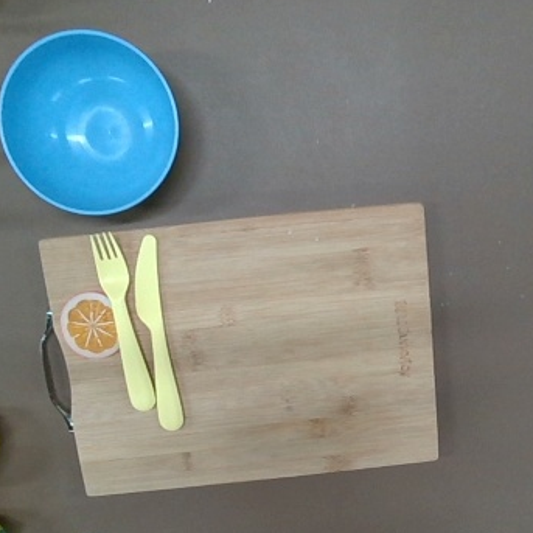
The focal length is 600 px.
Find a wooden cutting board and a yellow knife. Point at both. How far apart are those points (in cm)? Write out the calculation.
Wooden cutting board: pixel (289, 347), depth ≈ 53.4 cm
Yellow knife: pixel (157, 333), depth ≈ 52.3 cm
Gap in the image plane ≈ 11.5 cm
Depth gap = 53.4 − 52.3 = 1.1 cm
Total distance = √(gap in the image plane² + depth gap²) = √(11.5² + 1.1²) = 11.6 cm
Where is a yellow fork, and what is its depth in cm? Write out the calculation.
Position in the image: (121, 323)
Edges: (103, 234), (147, 410)
Apparent span = √((147 − 103)² + (410 − 234)²) = 181 px
Real span ≈ 15.8 cm
Distance from the camera = focal length × real span ÷ apparent span = 600 × 15.8 ÷ 181 = 52.4 cm
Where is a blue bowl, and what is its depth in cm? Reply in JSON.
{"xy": [86, 120], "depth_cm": 48.7}
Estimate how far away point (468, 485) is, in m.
0.582
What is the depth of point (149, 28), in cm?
49.1
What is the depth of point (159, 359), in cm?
52.7
